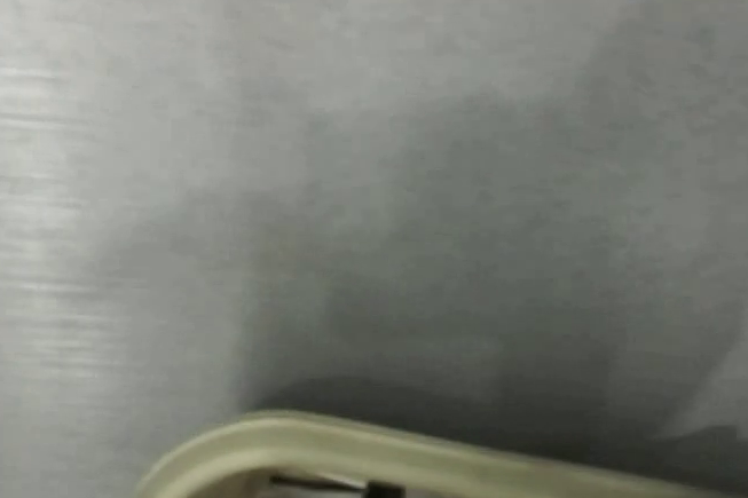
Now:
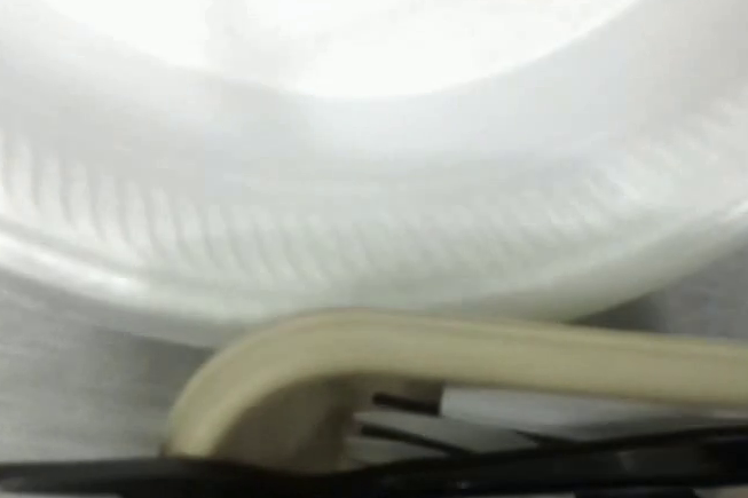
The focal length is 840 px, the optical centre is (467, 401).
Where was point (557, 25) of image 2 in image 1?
out of view
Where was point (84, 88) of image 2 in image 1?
out of view
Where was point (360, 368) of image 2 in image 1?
moved
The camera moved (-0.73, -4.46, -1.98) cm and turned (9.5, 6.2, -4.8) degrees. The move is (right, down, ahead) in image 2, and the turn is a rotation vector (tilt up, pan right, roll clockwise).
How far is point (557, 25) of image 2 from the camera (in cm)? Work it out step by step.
Same point in image 1: out of view, so can't triangulate
Depth ≈ 13.3 cm
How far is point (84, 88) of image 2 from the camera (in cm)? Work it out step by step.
Same point in image 1: out of view, so can't triangulate
Depth ≈ 12.7 cm
